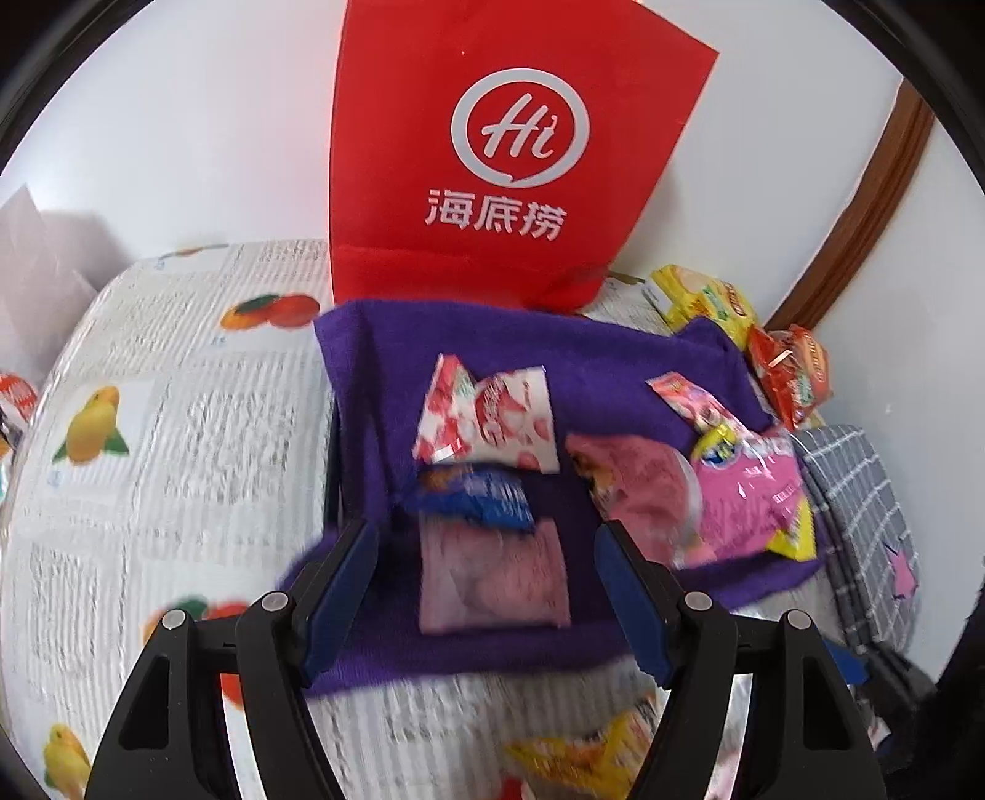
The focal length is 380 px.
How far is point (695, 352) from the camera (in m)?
0.295
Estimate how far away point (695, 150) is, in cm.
28.0
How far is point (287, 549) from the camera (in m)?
0.159
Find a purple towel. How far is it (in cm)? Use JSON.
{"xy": [381, 348], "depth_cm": 22.7}
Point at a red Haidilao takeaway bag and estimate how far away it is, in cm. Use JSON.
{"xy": [504, 143], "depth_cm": 18.0}
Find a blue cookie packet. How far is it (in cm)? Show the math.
Position in the image: (487, 495)
Endpoints: (411, 485), (527, 502)
Size in the image = √((527 - 411)² + (502 - 485)²) = 117 px
Physical size ≈ 5.5 cm
Distance = focal length · physical size / size in the image = 380 · 5.5 / 117 = 17.9 cm
